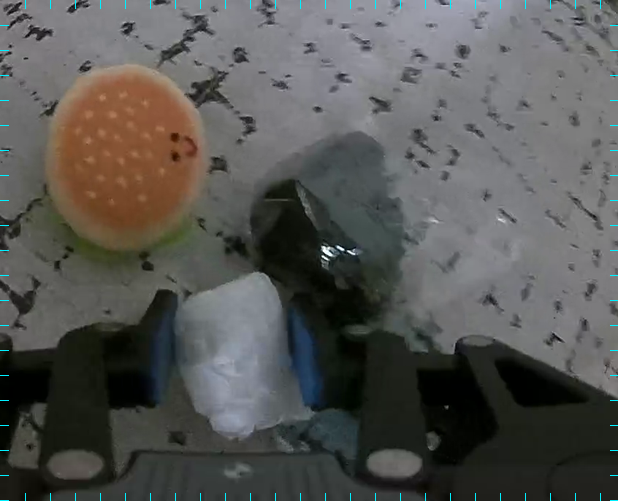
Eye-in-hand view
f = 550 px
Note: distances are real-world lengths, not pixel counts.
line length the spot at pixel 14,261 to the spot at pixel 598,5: 38 cm.
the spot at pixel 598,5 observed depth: 31 cm.
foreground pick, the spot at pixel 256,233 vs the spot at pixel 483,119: The spot at pixel 256,233.
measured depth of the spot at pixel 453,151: 23 cm.
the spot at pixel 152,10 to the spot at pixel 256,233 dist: 10 cm.
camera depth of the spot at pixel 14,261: 15 cm.
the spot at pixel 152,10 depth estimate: 19 cm.
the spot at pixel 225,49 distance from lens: 20 cm.
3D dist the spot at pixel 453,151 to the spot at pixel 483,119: 3 cm.
